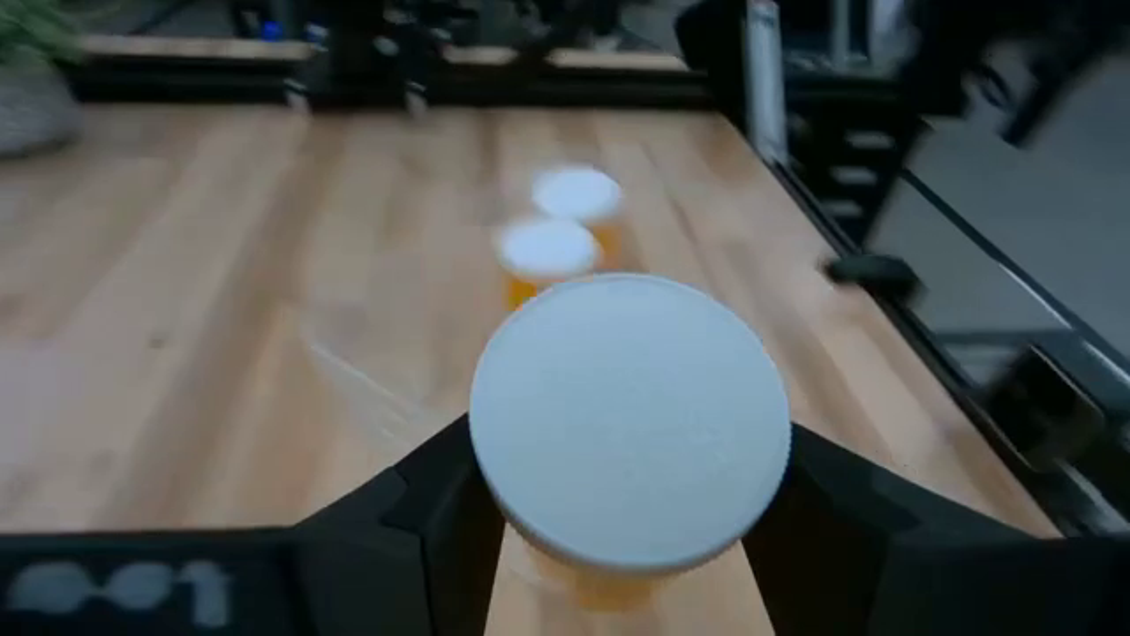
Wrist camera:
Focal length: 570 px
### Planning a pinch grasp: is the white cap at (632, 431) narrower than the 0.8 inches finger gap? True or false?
False.

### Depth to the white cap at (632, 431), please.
7.9 centimeters.

